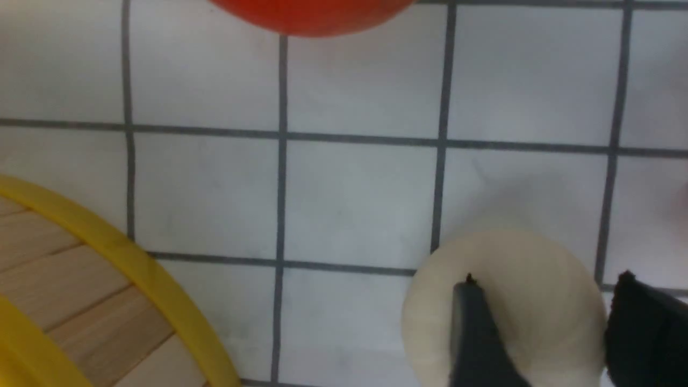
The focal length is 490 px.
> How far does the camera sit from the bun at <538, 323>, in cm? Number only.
11.5
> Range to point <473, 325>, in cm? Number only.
9.3
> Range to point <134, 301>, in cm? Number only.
15.0
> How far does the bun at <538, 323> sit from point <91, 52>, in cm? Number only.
16.4
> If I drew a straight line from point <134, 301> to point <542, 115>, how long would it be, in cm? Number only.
13.7
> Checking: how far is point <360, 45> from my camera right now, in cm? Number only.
15.6
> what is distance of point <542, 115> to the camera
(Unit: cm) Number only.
15.1
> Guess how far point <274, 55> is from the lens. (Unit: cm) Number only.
16.0
